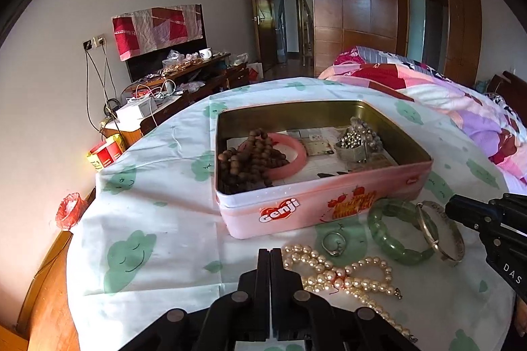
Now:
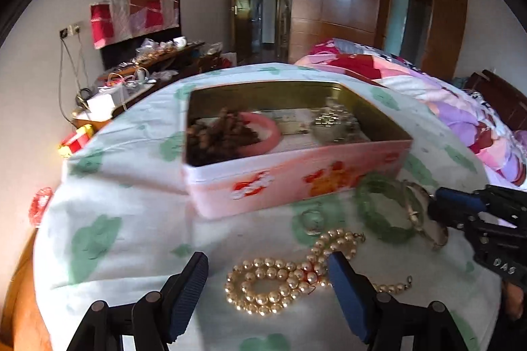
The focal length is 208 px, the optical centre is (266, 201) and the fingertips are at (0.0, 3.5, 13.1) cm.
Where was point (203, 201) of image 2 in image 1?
[234, 224]
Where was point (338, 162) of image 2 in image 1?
[360, 188]
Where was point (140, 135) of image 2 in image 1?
[171, 153]
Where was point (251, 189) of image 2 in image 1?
[279, 214]
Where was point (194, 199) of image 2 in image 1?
[225, 221]
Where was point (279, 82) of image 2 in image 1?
[305, 102]
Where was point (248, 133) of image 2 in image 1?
[275, 155]
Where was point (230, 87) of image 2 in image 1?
[258, 109]
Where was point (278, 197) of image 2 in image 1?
[303, 220]
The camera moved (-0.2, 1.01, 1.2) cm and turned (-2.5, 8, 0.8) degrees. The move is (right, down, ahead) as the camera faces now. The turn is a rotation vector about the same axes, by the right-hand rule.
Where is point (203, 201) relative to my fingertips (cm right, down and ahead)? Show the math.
Same point in image 1: (234, 224)
Lens distortion: small
Corrected for the turn = (234, 224) rotated by (2.5, -8, -0.8) degrees = (204, 216)
Disparity in y = 216 - 201 = 15 px
Pixels from centre = 216 - 201 = 15 px
Depth = (focal length * move down - pixels from centre * move ahead) / disparity = (208 * 1.01 - 15 * 1.2) / 15 = (210.08 - 18) / 15 = 192.08 / 15 = 12.8 cm
Right of the camera = (x - centre x) * depth / focal length = (203 - 266) * 12.8 / 208 = -3.9 cm
Down from the camera = (y - centre y) * depth / focal length = (201 - 201) * 12.8 / 208 = 0.0 cm
Offset = (right, down, depth) - fingertips = (-3.9, 0.0, 12.8) - (0.0, 3.5, 13.1) = (-3.9, -3.5, -0.3) cm
Would closing now pinch that exact spot? no
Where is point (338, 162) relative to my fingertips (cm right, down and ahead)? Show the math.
Same point in image 1: (360, 188)
Lens distortion: small
Corrected for the turn = (360, 188) rotated by (2.5, -8, -0.8) degrees = (327, 179)
Disparity in y = 179 - 162 = 17 px
Pixels from centre = 179 - 201 = -22 px
Depth = (focal length * move down - pixels from centre * move ahead) / disparity = (208 * 1.01 - (-22) * 1.2) / 17 = (210.08 - (-26.4)) / 17 = 236.48 / 17 = 13.9 cm
Right of the camera: about 5.1 cm
Down from the camera: about -2.7 cm
Offset = (right, down, depth) - fingertips = (5.1, -2.7, 13.9) - (0.0, 3.5, 13.1) = (5.1, -6.2, 0.8) cm
Would closing now pinch that exact spot? no
